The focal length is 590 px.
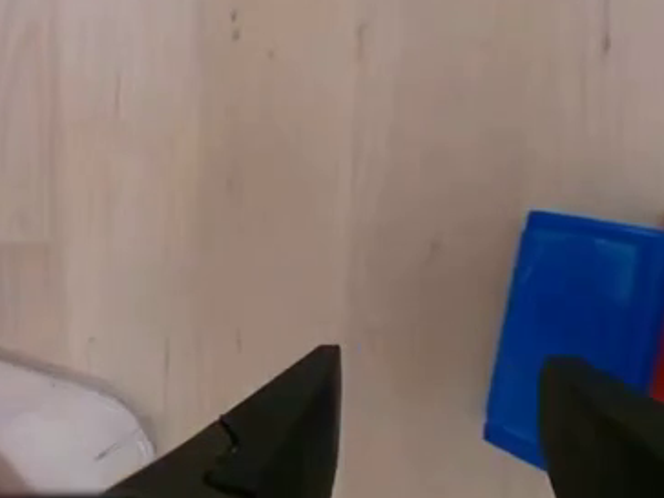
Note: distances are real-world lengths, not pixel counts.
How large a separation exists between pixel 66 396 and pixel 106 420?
16 mm

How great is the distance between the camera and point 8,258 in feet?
0.654

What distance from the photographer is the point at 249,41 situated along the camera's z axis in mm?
172

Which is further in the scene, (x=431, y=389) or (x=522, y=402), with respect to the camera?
(x=431, y=389)

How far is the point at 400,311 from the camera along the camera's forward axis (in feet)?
0.539

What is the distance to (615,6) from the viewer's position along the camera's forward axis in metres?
0.144

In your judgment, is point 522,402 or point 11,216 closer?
point 522,402

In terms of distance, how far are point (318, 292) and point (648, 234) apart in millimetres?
89

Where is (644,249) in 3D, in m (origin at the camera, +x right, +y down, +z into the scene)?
(0.066, 0.000, 0.119)

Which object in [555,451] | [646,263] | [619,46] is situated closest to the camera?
[555,451]

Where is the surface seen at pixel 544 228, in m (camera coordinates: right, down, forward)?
(0.050, -0.005, 0.135)

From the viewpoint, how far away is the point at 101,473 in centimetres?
19.5

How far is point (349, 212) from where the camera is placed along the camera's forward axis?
0.546 feet

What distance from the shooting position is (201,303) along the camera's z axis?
181mm

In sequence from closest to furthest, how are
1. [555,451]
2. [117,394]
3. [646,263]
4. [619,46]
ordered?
1. [555,451]
2. [646,263]
3. [619,46]
4. [117,394]

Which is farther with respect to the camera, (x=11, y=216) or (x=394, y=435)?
(x=11, y=216)

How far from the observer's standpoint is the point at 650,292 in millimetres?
118

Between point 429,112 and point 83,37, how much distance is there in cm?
10.8

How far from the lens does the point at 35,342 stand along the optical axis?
19.9cm

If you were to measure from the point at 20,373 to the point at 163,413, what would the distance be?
2.04 inches

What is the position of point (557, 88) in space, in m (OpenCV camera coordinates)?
(0.058, -0.041, 0.149)

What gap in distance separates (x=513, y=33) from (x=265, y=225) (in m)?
0.085
